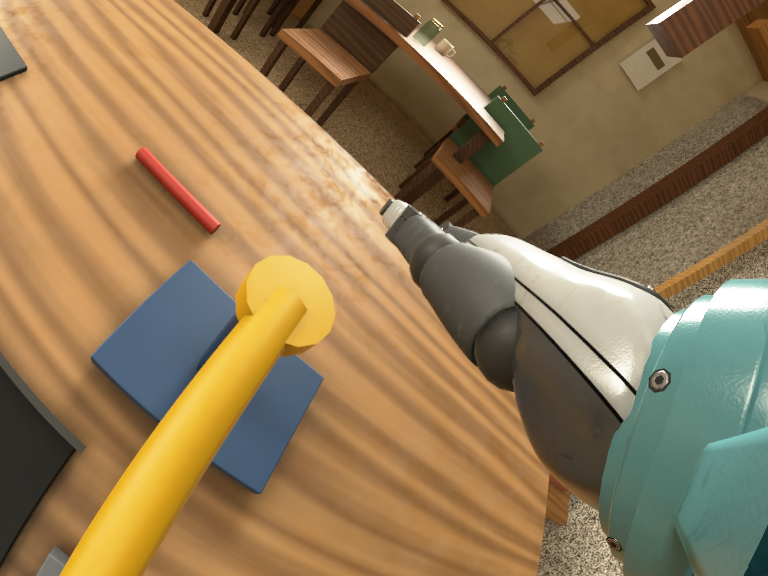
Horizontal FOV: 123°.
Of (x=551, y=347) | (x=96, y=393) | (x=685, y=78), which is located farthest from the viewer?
(x=685, y=78)

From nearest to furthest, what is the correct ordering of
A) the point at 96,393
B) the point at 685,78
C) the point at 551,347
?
1. the point at 551,347
2. the point at 96,393
3. the point at 685,78

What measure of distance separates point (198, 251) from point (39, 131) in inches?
9.67

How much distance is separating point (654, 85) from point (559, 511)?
11.353 ft

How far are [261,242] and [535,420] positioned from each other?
1.210 feet

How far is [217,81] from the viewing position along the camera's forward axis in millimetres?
452

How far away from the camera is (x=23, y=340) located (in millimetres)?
174

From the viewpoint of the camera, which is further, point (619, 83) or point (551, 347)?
point (619, 83)

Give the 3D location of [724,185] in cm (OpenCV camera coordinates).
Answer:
(234.6, -70.6, 159.7)

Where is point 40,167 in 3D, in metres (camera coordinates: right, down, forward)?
(-0.342, -0.120, 0.224)

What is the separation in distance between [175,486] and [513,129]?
2.310 meters

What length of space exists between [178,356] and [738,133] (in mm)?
3257

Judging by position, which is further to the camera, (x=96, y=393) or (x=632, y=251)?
(x=632, y=251)

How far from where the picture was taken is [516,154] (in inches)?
80.82

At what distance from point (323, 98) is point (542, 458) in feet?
6.206

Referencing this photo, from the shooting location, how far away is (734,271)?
1259 mm

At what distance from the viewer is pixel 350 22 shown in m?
1.664

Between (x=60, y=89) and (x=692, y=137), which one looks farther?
(x=692, y=137)

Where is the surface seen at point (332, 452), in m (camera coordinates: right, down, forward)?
(-0.050, 0.161, 0.322)

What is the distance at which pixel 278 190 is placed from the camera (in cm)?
43.9

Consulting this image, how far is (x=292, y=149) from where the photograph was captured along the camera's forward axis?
496mm

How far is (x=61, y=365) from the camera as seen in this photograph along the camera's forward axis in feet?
0.629

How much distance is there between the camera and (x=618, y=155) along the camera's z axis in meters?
2.788
